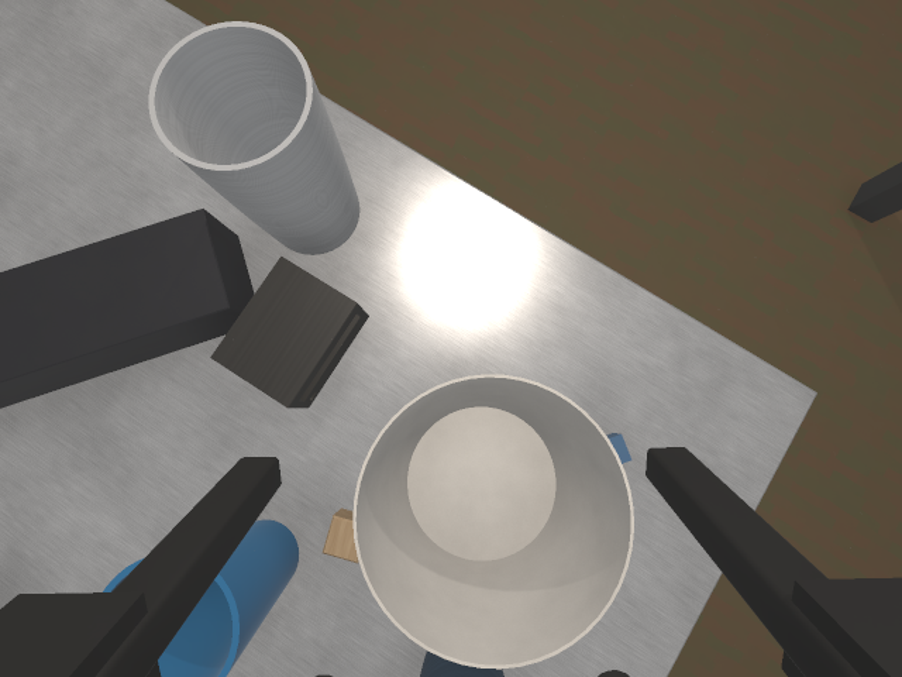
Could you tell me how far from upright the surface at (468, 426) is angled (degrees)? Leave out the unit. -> 90
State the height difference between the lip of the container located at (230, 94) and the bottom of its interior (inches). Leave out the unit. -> 5
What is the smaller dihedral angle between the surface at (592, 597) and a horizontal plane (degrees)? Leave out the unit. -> 87
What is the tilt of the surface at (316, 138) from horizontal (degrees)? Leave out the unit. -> 89
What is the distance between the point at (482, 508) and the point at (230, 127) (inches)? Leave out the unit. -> 11
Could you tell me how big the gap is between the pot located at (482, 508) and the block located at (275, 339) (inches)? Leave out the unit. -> 3
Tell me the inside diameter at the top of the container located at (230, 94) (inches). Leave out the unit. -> 3
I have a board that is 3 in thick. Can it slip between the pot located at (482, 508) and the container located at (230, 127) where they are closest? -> yes
